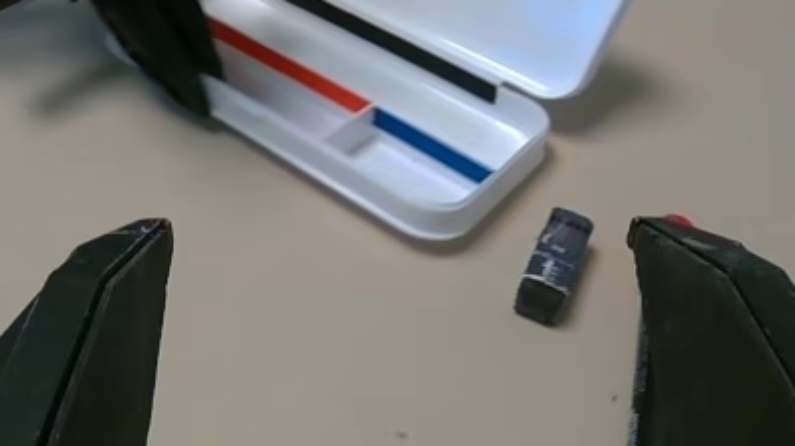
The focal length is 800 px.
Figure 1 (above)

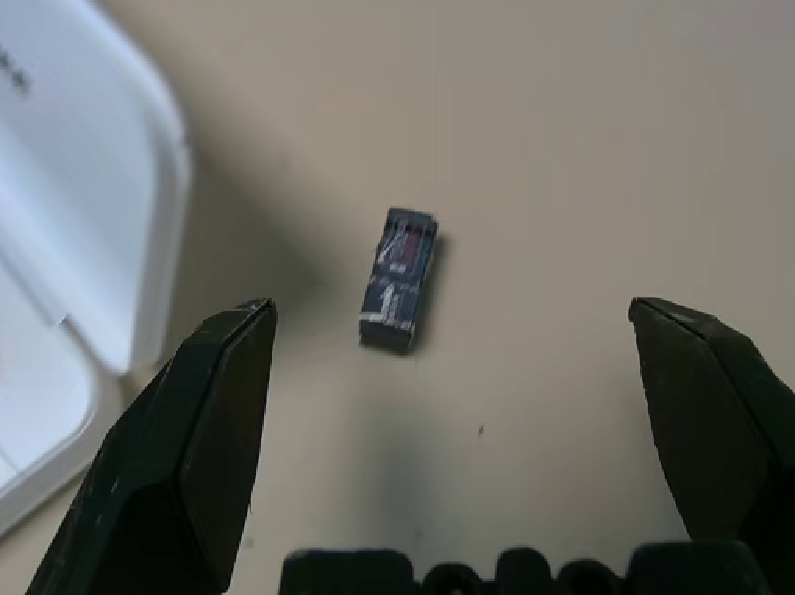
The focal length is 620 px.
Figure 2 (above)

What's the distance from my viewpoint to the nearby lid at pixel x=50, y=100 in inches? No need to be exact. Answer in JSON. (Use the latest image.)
{"value_in": 6}
